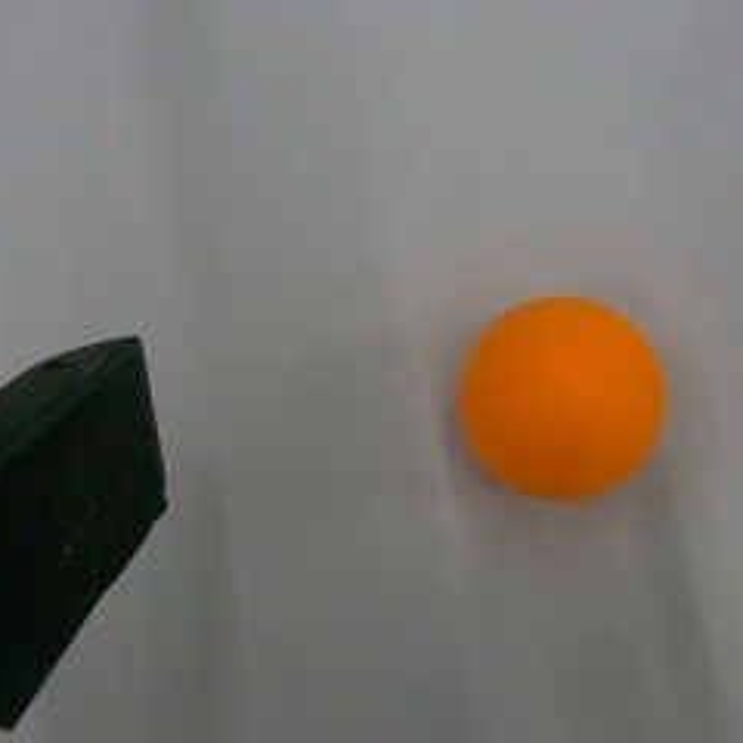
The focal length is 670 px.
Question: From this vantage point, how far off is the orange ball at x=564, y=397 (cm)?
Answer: 11.9

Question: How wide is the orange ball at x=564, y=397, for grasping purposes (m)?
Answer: 0.039

